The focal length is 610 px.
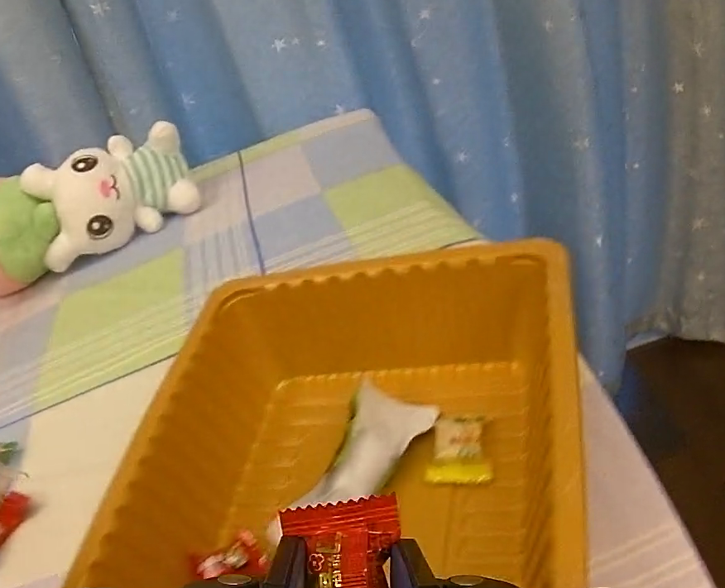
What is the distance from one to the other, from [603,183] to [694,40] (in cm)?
35.7

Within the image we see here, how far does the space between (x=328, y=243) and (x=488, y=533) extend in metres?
0.31

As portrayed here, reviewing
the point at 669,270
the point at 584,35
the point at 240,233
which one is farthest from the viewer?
the point at 669,270

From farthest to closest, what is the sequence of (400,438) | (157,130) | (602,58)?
(602,58) > (157,130) > (400,438)

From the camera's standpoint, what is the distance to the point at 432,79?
916mm

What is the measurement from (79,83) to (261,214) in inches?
14.75

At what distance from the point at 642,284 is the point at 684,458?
1.252ft

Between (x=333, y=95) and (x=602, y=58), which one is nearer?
(x=333, y=95)

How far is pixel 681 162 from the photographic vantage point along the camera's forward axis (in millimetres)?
1084

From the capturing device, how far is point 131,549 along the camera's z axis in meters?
0.26

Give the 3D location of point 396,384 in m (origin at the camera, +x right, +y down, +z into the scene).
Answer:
(0.020, 0.054, 0.369)

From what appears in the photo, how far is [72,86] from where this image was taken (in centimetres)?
73.9

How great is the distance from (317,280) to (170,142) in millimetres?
394

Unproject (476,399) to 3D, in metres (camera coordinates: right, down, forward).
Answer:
(0.064, 0.058, 0.341)

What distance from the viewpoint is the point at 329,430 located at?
351 mm

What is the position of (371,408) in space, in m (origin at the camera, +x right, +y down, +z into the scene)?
(0.004, 0.058, 0.313)

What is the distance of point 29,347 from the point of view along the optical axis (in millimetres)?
550

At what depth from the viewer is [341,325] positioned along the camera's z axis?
373 millimetres

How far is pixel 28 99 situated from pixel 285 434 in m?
0.64

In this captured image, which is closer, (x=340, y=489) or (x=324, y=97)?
(x=340, y=489)

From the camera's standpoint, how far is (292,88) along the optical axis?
2.699ft

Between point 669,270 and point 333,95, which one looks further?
point 669,270

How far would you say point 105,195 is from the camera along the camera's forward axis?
627 millimetres
